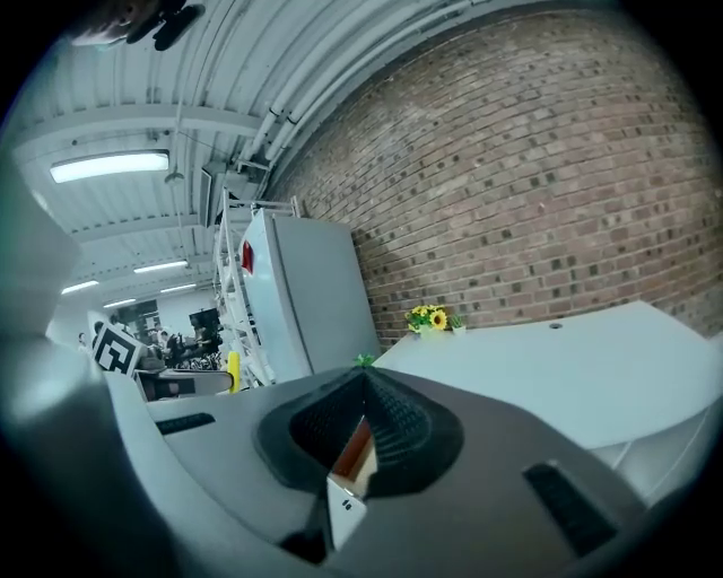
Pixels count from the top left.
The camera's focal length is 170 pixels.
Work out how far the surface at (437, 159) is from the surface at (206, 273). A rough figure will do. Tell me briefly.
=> My estimate is 6.35 metres.
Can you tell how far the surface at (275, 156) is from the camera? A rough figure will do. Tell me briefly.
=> The depth is 1.25 metres.
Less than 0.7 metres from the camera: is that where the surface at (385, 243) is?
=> nope
